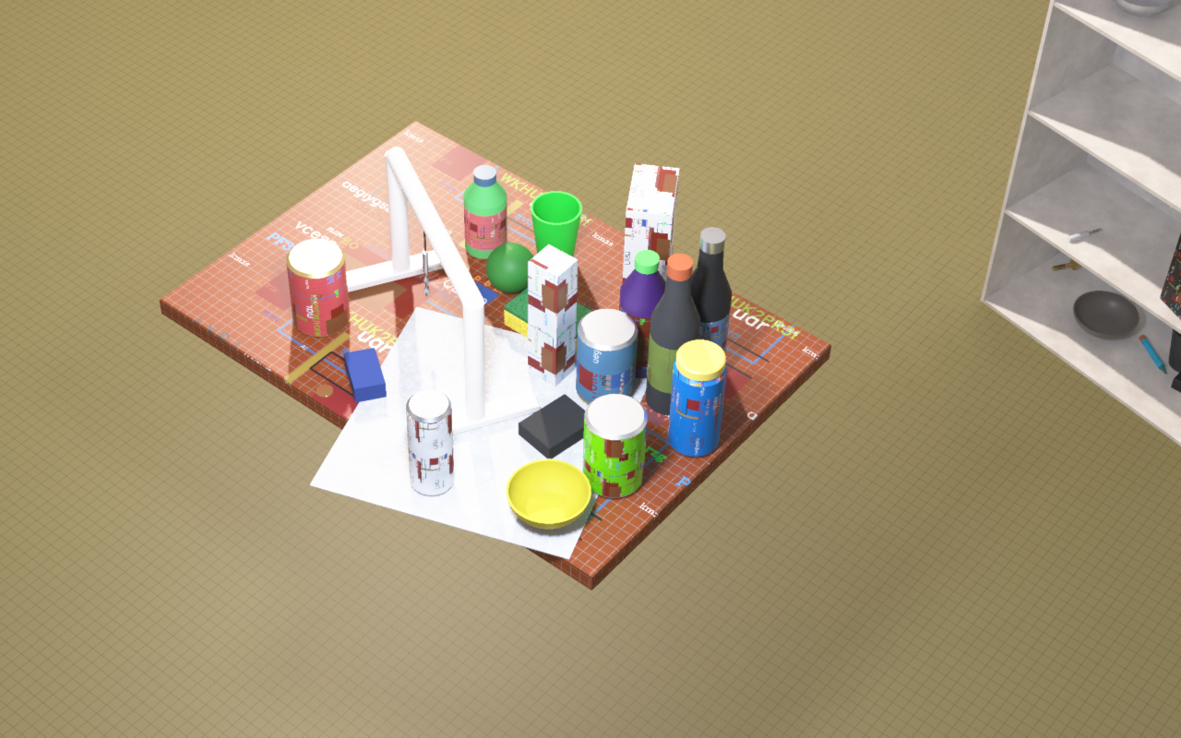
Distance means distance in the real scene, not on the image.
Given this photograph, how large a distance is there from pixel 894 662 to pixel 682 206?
1.207 m

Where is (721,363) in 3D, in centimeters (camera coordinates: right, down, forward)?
(15.4, -0.6, 226.8)

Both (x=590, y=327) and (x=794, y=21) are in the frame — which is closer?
(x=590, y=327)

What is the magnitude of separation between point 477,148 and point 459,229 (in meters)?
1.529

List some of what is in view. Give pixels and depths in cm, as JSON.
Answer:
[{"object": "can", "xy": [430, 442], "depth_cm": 223.3}, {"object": "bottle", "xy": [484, 213], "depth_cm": 255.0}]

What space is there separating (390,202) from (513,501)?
456 mm

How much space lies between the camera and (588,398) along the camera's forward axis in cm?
240.4

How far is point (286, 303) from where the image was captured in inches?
99.83

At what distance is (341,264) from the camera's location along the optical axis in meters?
2.433

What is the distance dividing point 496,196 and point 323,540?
40.82 inches

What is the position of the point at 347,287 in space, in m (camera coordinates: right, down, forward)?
(-0.312, -0.105, 2.475)

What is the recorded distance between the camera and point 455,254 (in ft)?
7.529

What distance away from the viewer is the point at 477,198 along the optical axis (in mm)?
2543

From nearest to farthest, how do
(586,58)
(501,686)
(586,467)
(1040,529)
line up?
(586,467), (501,686), (1040,529), (586,58)

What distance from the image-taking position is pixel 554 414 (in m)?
2.374

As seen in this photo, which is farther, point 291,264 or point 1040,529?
point 1040,529

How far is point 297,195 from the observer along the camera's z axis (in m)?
4.026

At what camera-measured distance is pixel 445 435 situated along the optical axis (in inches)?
88.08
